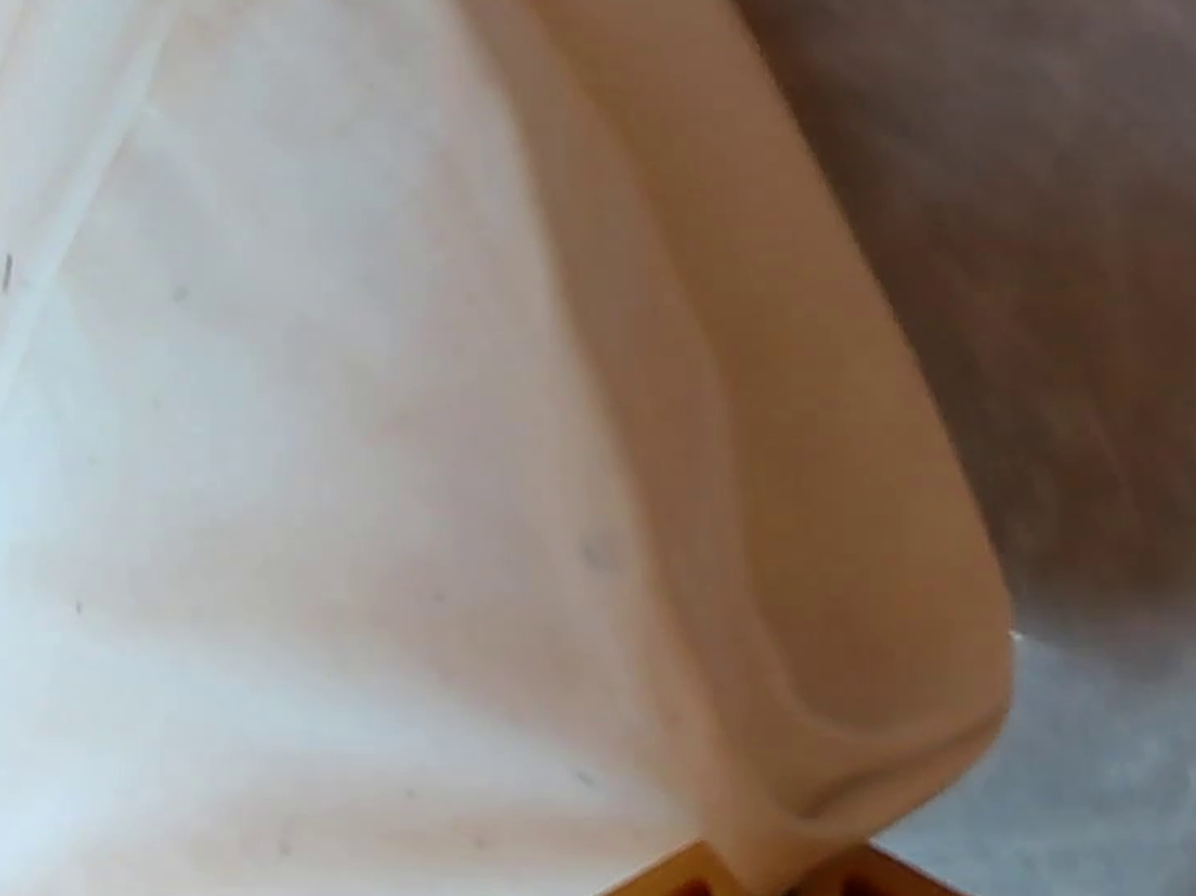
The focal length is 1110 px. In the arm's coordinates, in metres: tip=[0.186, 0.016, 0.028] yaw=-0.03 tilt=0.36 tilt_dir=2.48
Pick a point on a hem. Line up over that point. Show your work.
Hem: pixel (270, 222)
Spot straight below the gripper: (841, 689)
Gap right in the picture ~ -0.063 m
Gap up in the picture ~ 0.050 m
Picture right, in the arm's axes = (cos(yaw), sin(yaw)) = (cos(-0.03), sin(-0.03)) = (1.000, -0.030)
Picture up, in the arm's axes = (-sin(yaw), cos(yaw)) = (0.030, 1.000)
Move = gap right * picture right + gap up * picture up = -0.063 * (1.000, -0.030) + 0.050 * (0.030, 1.000) = (-0.061, 0.052) m
Goal = tip + move = (0.186, 0.016) + (-0.061, 0.052) = (0.125, 0.068) m
Distance to move = sqrt((-0.061)**2 + 0.052**2) = 0.080 m
Already lined up (within 0.02 m)? 0.080 >= 0.02, so no
